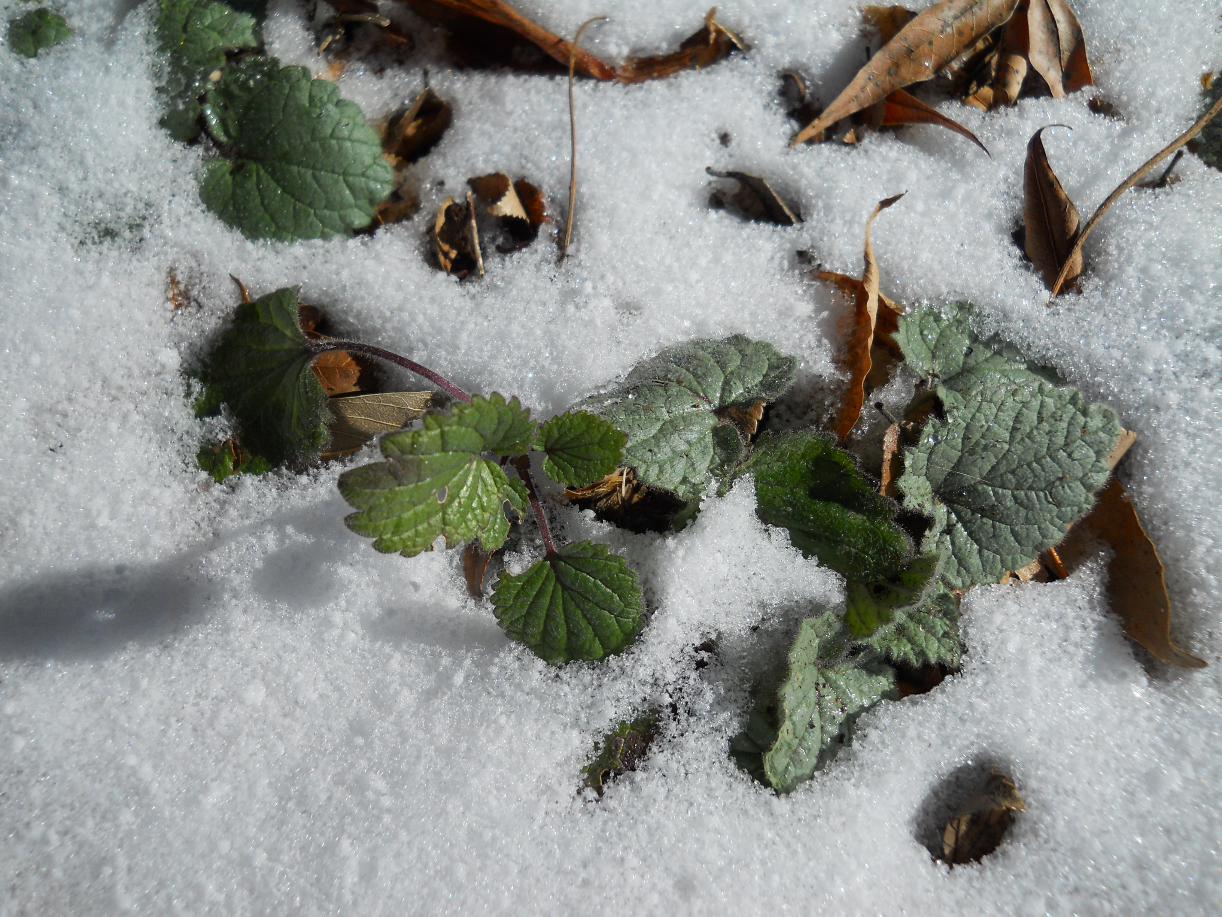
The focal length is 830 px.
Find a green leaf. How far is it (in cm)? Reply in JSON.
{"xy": [689, 408], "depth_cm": 17.2}
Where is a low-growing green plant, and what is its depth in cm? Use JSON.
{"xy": [684, 450], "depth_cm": 17.0}
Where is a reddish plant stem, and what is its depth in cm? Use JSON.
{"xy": [390, 360], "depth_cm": 18.0}
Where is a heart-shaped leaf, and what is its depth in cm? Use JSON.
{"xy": [290, 156], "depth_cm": 19.9}
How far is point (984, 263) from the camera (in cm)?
19.3
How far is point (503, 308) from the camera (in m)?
0.19
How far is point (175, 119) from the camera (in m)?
0.20
